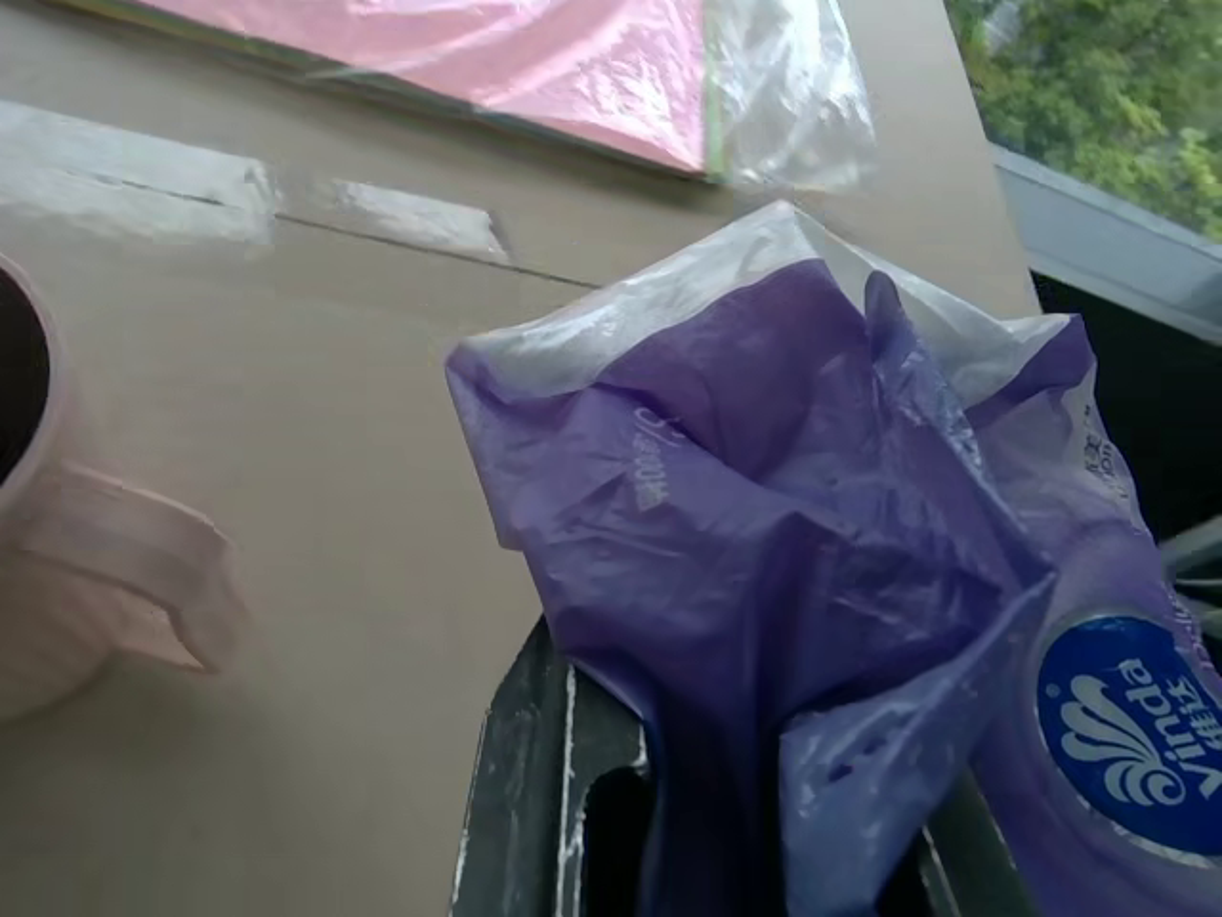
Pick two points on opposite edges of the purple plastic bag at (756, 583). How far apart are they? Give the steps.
Physical size ≈ 4.1 cm
Opposite edges: (568, 654), (991, 495)
Size in the image = √((991 - 568)² + (654 - 495)²) = 452 px
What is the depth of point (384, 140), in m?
0.297
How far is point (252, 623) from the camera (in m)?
0.200
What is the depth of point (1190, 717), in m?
0.092
